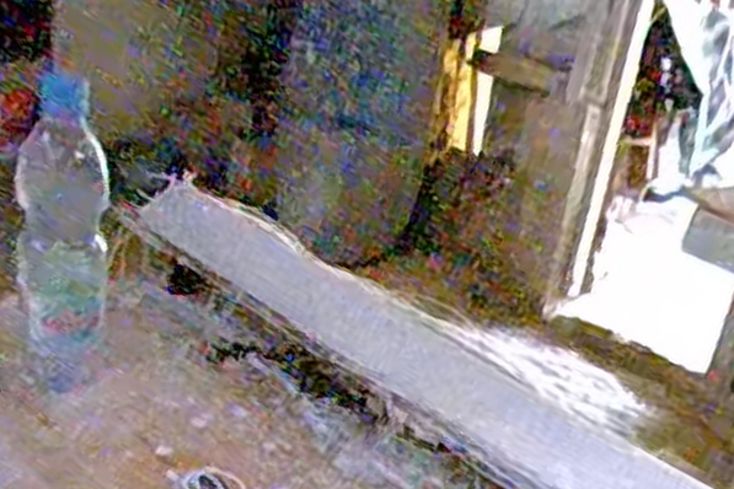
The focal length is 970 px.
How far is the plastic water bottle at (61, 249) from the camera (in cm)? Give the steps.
Endpoints: (63, 69), (61, 392)
Real size ≈ 24.5 cm
Size in the image = sqrt((63 - 61)^2 + (392 - 69)^2) = 323 px
Depth = focal length * real size / size in the image = 970 * 24.5 / 323 = 73.6 cm
